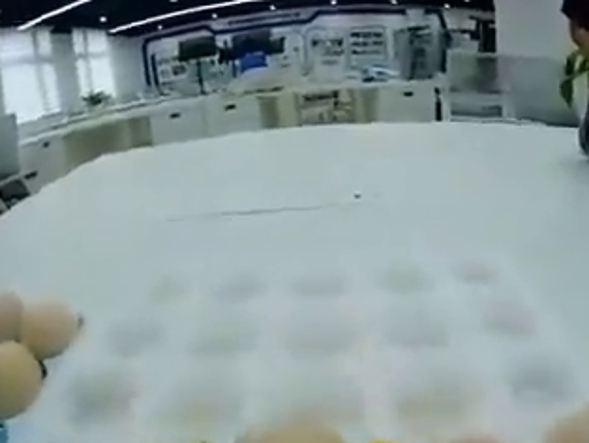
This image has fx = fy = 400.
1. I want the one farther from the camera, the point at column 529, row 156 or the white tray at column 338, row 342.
the point at column 529, row 156
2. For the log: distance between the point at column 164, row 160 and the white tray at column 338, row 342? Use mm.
740 mm
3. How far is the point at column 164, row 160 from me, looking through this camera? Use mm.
843 mm
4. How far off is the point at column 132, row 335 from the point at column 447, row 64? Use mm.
3085 mm
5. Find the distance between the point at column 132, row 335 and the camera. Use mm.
213 mm
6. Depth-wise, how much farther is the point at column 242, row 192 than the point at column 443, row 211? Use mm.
129 mm
